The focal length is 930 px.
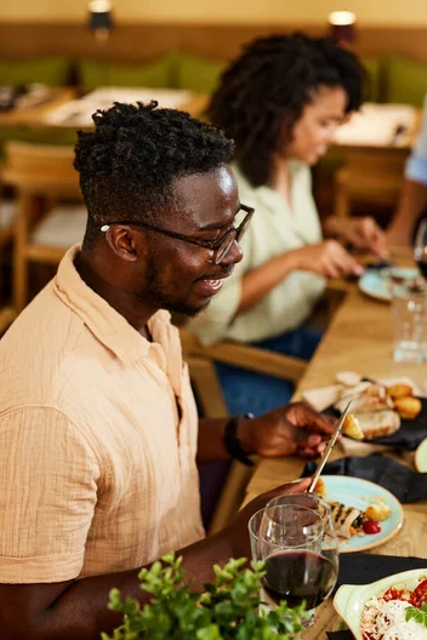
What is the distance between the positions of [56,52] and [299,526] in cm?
524

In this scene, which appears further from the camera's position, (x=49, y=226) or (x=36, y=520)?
(x=49, y=226)

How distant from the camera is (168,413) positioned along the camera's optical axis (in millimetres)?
1416

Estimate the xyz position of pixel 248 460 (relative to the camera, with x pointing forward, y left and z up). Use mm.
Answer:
(1703, -63, -256)

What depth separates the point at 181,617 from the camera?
78cm

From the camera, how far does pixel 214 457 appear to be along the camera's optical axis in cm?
170

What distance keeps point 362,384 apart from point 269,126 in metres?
0.89

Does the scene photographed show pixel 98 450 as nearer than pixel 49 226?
Yes

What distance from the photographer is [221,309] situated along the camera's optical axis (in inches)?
90.8

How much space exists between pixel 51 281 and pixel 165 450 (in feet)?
0.98

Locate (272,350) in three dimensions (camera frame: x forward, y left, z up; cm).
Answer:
(255, -16, -8)

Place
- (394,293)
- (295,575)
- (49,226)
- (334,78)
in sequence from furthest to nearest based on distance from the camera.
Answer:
(49,226)
(334,78)
(394,293)
(295,575)

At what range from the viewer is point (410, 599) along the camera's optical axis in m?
1.11

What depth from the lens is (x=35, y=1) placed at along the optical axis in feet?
19.4

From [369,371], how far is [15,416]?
0.89 metres

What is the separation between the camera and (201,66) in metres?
5.51

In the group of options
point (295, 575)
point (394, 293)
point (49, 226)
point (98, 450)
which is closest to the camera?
point (295, 575)

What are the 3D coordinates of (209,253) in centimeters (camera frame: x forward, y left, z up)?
(130, 1, 9)

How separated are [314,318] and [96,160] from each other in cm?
153

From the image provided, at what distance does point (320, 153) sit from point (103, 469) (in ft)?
4.64

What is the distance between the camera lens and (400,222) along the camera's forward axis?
3113 mm

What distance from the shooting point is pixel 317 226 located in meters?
2.71

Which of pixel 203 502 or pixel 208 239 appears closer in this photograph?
pixel 208 239
